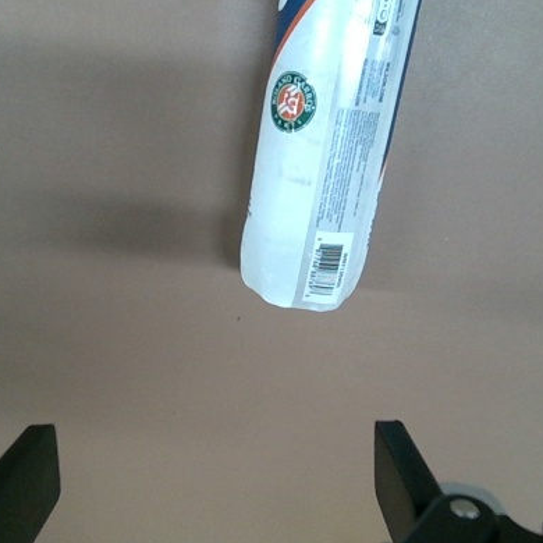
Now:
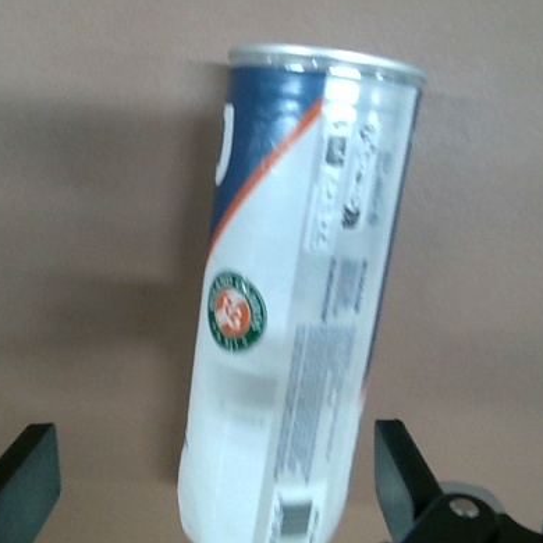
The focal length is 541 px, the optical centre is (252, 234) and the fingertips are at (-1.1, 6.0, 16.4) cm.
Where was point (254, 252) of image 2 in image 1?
[309, 53]
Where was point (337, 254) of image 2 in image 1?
[369, 54]
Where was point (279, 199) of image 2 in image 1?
[328, 12]
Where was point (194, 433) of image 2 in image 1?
[256, 202]
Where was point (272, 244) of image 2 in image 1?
[322, 46]
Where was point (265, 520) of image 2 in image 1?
[308, 256]
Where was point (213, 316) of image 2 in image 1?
[275, 108]
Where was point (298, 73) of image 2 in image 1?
out of view
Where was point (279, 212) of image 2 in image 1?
[328, 22]
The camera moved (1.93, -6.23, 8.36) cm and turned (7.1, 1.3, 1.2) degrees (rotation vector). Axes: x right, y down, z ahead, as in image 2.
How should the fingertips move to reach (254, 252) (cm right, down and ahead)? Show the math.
Same point in image 1: (309, 53)
Lens distortion: small
Corrected for the turn = (309, 53) rotated by (-7.1, -1.3, -1.2) degrees = (292, 124)
Parallax in y = 124 - 252 = -128 px
Pixels from centre = 124 - 234 = -110 px
Depth = (focal length · move down - pixels from centre · move ahead) / parallax = (541 · (-6.23) - (-110) · 8.36) / (-128) = (-3370.43 - (-919.6)) / (-128) = -2450.83 / (-128) = 19.1 cm
Right of the camera = (x - centre x) · depth / focal length = (254 - 252) · 19.1 / 541 = 0.1 cm
Down from the camera = (y - centre y) · depth / focal length = (252 - 234) · 19.1 / 541 = 0.6 cm
From the fingertips = (right, down, depth) - fingertips = (0.1, 0.6, 19.1) - (-1.1, 6.0, 16.4) = (1.2, -5.4, 2.7) cm
Between the fingers? no
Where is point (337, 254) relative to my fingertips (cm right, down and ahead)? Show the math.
Same point in image 1: (369, 54)
Lens distortion: small
Corrected for the turn = (369, 54) rotated by (-7.1, -1.3, -1.2) degrees = (350, 124)
Parallax in y = 124 - 254 = -130 px
Pixels from centre = 124 - 234 = -110 px
Depth = (focal length · move down - pixels from centre · move ahead) / parallax = (541 · (-6.23) - (-110) · 8.36) / (-130) = (-3370.43 - (-919.6)) / (-130) = -2450.83 / (-130) = 18.9 cm
Right of the camera = (x - centre x) · depth / focal length = (337 - 252) · 18.9 / 541 = 3.0 cm
Down from the camera = (y - centre y) · depth / focal length = (254 - 234) · 18.9 / 541 = 0.7 cm
From the fingertips = (right, down, depth) - fingertips = (3.0, 0.7, 18.9) - (-1.1, 6.0, 16.4) = (4.1, -5.3, 2.5) cm
Between the fingers? no
